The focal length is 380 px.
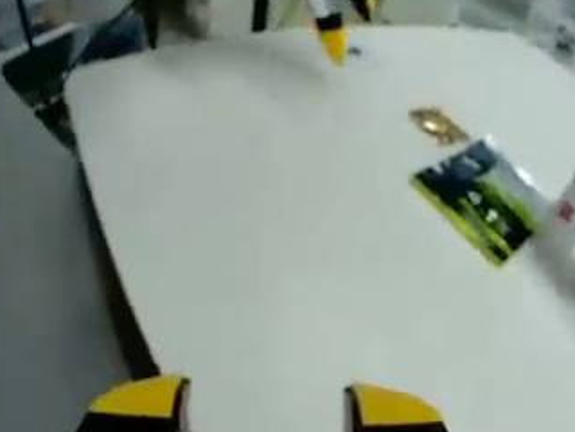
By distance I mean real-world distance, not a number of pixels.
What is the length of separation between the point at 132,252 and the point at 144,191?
2.29 inches

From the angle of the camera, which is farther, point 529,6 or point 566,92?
point 529,6

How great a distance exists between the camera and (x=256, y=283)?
0.795ft

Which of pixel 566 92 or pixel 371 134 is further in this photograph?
pixel 566 92

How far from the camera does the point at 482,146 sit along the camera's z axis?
389mm

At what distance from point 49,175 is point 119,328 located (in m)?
0.125

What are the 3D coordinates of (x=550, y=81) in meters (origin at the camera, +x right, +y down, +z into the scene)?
(0.594, -0.291, 0.664)

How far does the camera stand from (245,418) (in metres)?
0.184

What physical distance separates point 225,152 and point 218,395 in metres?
0.203

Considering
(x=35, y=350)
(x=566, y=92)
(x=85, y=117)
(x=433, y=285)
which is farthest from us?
(x=566, y=92)

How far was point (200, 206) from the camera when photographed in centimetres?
27.8

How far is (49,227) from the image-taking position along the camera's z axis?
0.700 ft

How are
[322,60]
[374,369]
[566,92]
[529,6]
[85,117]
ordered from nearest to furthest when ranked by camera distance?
1. [374,369]
2. [85,117]
3. [322,60]
4. [566,92]
5. [529,6]

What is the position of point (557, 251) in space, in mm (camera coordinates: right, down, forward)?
(246, 33, 281)

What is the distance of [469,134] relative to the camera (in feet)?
1.358

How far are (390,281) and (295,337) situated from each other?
0.082 metres

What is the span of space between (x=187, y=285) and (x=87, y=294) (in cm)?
6.8

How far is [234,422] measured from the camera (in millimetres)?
181

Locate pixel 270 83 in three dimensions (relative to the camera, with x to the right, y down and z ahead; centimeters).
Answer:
(-1.8, -15.0, 41.4)

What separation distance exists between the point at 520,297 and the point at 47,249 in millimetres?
345

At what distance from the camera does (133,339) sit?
223mm

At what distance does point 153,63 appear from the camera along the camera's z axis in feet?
1.369

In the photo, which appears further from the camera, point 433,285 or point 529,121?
point 529,121
